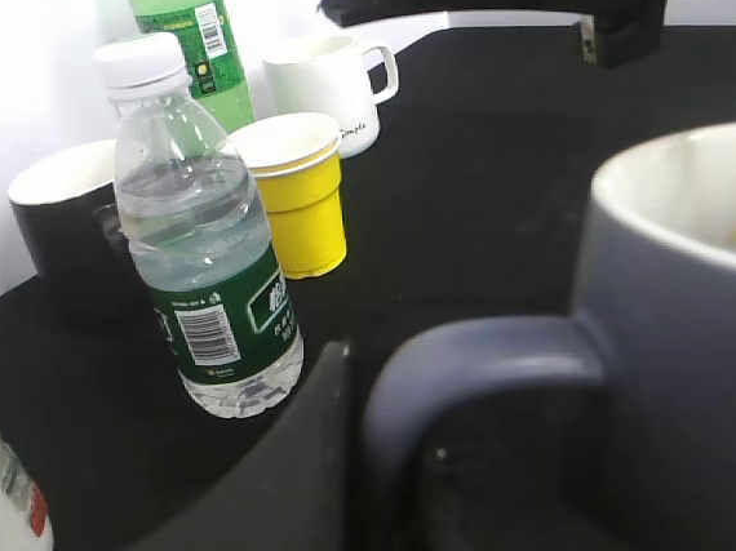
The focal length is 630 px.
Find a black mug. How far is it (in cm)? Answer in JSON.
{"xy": [63, 201], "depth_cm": 34.2}
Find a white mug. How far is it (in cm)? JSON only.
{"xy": [315, 74], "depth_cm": 51.8}
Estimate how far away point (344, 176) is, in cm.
50.9
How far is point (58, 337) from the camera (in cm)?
37.3
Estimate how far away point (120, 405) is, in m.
0.313
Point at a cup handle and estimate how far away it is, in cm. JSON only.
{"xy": [393, 79], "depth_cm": 58.5}
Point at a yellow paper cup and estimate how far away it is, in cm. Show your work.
Location: (287, 150)
Opposite edges: (279, 117), (336, 266)
Size in the image = sqrt((336 - 279)**2 + (266 - 117)**2) = 160 px
True size ~ 10.2 cm
Depth = focal length * true size / size in the image = 630 * 10.2 / 160 = 40.2 cm
